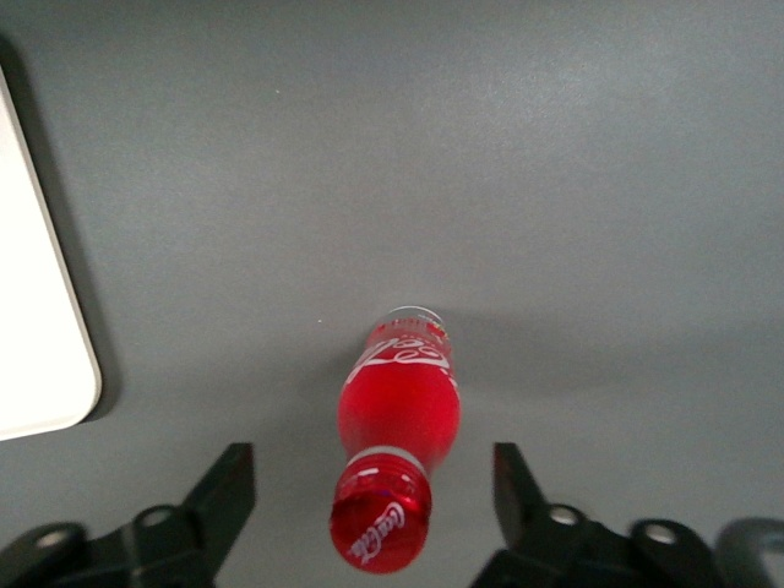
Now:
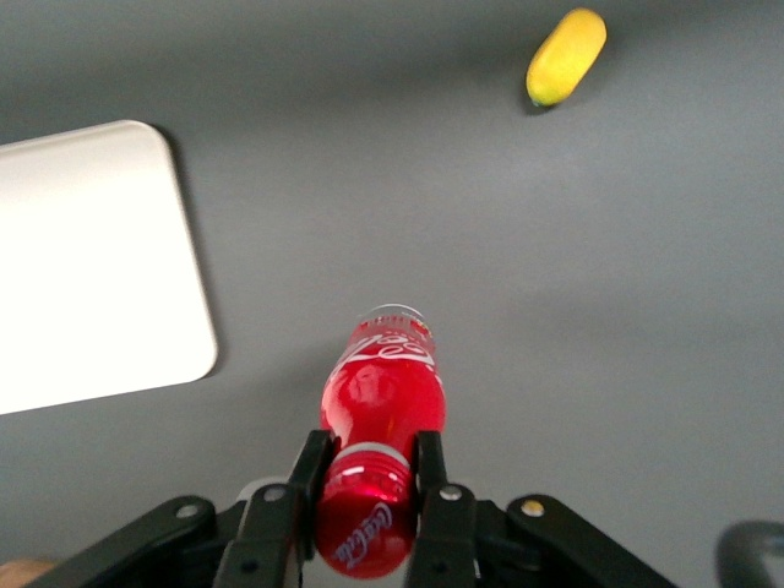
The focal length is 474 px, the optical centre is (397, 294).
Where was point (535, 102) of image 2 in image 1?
out of view
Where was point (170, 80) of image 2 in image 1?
out of view
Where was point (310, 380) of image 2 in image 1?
[249, 427]
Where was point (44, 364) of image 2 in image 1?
out of view
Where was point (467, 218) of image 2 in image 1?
[487, 161]
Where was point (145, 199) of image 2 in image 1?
out of view
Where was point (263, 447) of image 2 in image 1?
hidden
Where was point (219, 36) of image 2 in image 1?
out of view
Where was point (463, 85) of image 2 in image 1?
out of view
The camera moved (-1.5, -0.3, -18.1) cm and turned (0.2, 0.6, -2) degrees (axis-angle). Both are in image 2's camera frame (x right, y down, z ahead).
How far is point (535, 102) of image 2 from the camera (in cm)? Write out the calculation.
In image 1: out of view, so can't triangulate
Estimated depth ≈ 43.6 cm
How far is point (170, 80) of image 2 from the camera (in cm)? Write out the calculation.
In image 1: out of view, so can't triangulate
Estimated depth ≈ 46.0 cm
